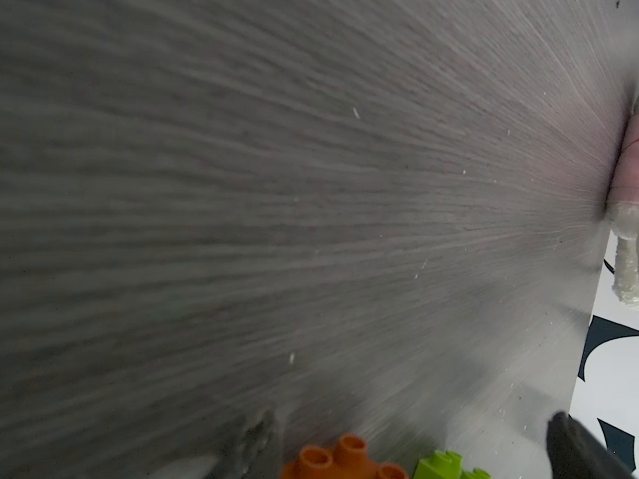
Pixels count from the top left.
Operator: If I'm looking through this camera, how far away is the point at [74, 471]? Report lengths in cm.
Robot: 7.4
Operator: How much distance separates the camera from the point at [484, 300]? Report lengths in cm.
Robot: 18.2
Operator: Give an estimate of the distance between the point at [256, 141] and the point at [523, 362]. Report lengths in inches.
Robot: 11.2
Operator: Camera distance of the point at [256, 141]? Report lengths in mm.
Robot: 81
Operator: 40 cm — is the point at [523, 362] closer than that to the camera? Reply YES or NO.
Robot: YES
